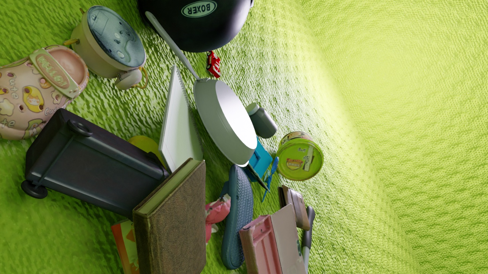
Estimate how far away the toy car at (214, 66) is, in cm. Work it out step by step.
Edge pixels: (212, 51), (213, 76)
Physical size across the view ≈ 6.8 cm
Size in the image = √((213 - 212)² + (76 - 51)²) = 25 px
Focal length ≈ 350 px
Depth = focal length · physical size / size in the image = 350 · 6.8 / 25 = 95.2 cm
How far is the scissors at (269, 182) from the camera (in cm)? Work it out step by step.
Edge pixels: (277, 156), (262, 202)
Physical size across the view ≈ 12.6 cm
Size in the image = √((277 - 262)² + (202 - 156)²) = 48 px
Depth = focal length · physical size / size in the image = 350 · 12.6 / 48 = 91.9 cm
